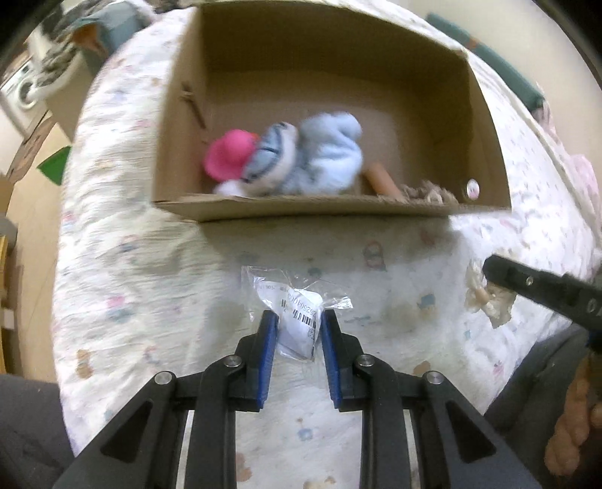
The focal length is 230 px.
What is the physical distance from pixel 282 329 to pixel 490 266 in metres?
0.14

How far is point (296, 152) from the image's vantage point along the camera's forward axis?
16.1 cm

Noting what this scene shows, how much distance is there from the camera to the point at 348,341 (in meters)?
0.09

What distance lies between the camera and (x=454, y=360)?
6.29 inches

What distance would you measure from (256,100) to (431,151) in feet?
0.71

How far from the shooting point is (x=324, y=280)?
185mm

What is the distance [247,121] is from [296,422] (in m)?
0.27

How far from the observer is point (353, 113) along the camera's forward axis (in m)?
0.22

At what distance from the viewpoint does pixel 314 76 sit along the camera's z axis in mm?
207

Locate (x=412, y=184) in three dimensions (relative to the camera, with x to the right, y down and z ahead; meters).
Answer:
(0.128, -0.080, 0.228)

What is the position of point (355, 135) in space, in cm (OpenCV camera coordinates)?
(4.4, -9.1, 15.6)

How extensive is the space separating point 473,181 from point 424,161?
0.219 ft

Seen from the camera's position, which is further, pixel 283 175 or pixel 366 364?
pixel 283 175

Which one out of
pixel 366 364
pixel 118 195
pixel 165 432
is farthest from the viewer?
pixel 118 195

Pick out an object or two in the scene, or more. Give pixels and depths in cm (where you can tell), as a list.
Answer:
- cardboard box (485, 124)
- plastic packet (299, 316): 11.6 cm

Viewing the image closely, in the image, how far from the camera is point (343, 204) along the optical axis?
0.432ft

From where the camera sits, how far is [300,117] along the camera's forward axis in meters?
0.21

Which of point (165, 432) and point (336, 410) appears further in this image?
point (336, 410)
